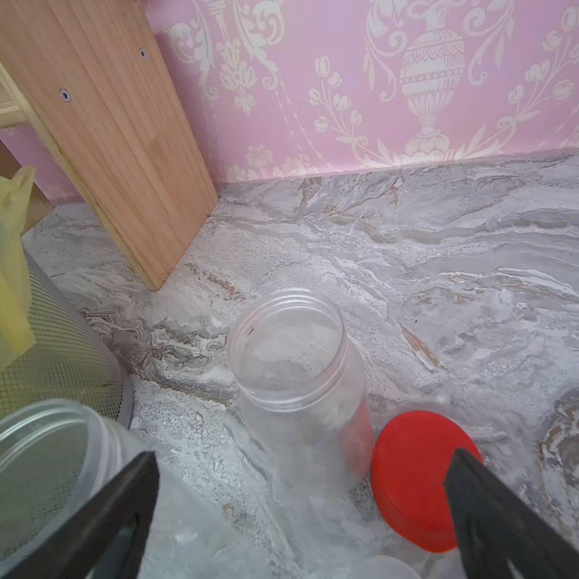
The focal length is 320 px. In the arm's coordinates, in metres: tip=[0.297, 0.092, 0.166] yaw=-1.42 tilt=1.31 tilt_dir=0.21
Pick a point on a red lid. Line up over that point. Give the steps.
Red lid: at (415, 475)
Where the gripper would land: (351, 574)
Gap right in the picture ≈ 0.047 m
Gap up in the picture ≈ 0.038 m
Picture right, in the arm's axes = (cos(yaw), sin(yaw)) = (cos(-1.42), sin(-1.42)) = (0.150, -0.989)
Picture up, in the arm's axes = (-sin(yaw), cos(yaw)) = (0.989, 0.150)
Move = gap right × picture right + gap up × picture up = 0.047 × (0.150, -0.989) + 0.038 × (0.989, 0.150) = (0.045, -0.041) m
Goal = tip + move = (0.297, 0.092) + (0.045, -0.041) = (0.342, 0.051) m
Length of the move = √(0.045² + (-0.041)²) = 0.061 m
Lined up before moving (within 0.02 m)? 0.061 ≥ 0.02, so no
